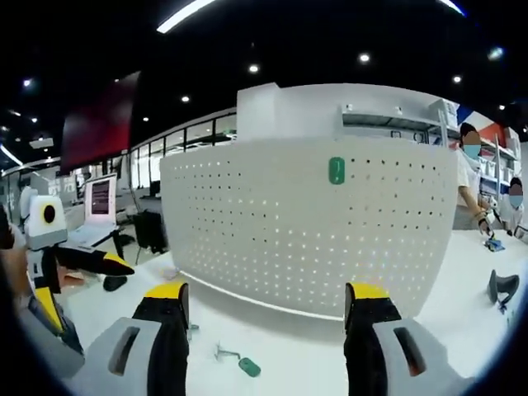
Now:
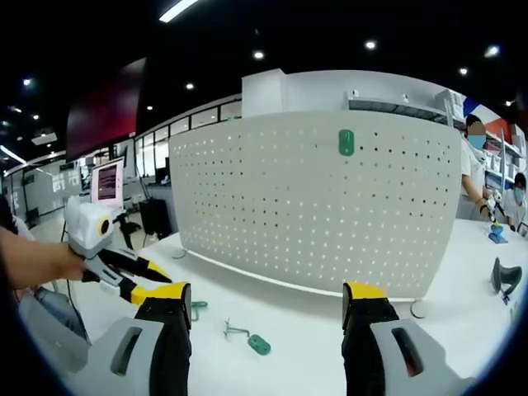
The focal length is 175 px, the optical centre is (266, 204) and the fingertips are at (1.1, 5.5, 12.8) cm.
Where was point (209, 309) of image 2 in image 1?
[201, 332]
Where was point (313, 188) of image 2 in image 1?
[303, 217]
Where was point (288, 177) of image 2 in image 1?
[278, 205]
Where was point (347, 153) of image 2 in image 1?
[338, 182]
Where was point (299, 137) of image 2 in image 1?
[289, 164]
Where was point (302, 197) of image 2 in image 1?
[292, 225]
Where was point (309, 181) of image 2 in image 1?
[299, 210]
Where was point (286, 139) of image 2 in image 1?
[277, 165]
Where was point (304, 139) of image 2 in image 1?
[295, 166]
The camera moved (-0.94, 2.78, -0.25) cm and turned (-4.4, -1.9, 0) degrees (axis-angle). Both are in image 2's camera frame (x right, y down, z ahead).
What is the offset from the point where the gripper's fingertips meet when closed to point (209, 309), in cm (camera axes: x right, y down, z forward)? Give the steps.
Same point in image 1: (201, 332)
Lens distortion: too large to triangulate
Estimated depth ~ 29.9 cm
Right of the camera ~ -11.7 cm
Down from the camera ~ 21.8 cm
Offset = (right, down, depth) - fingertips = (-11.7, 21.8, 29.9) - (1.1, 5.5, 12.8) = (-12.8, 16.3, 17.1) cm
Between the fingers? no
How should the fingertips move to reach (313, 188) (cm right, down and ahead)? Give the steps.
Same point in image 1: (303, 217)
Lens distortion: small
Without the rotation = (303, 217) rotated by (4.4, 1.9, 0) degrees = (309, 204)
Parallax in y = 204 - 188 = 16 px
Pixels from centre = 204 - 204 = 0 px
Depth = (focal length * move down - pixels from centre * move ahead) / parallax = (175 * 2.78 - 0 * (-0.25)) / 16 = (486.5 - 0) / 16 = 486.5 / 16 = 30.4 cm
Right of the camera ~ 8.4 cm
Down from the camera ~ -2.8 cm
Offset = (right, down, depth) - fingertips = (8.4, -2.8, 30.4) - (1.1, 5.5, 12.8) = (7.3, -8.3, 17.6) cm
Between the fingers? no
